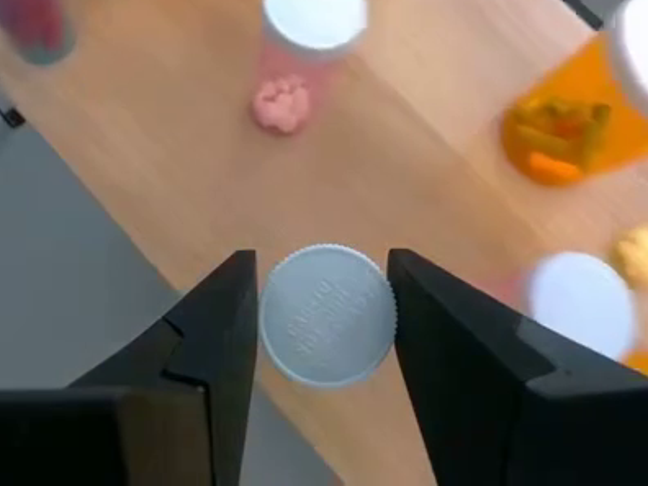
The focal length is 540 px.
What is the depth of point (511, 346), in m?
0.07
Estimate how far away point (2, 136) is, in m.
0.32
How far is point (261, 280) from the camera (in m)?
0.17
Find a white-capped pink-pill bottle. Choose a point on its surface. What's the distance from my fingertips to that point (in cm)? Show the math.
Where the fingertips would meet: pixel (335, 280), depth ≈ 10.9 cm
White-capped pink-pill bottle: pixel (315, 4), depth ≈ 13.1 cm
Ahead = object depth - fingertip depth = 13.1 - 10.9 = 2.2 cm
Right of the fingertips ≈ -0.3 cm
Down from the fingertips ≈ -6.4 cm
Distance = √(ahead² + right² + down²) = √(2.2² + (-0.3)² + (-6.4)²) = 6.8 cm
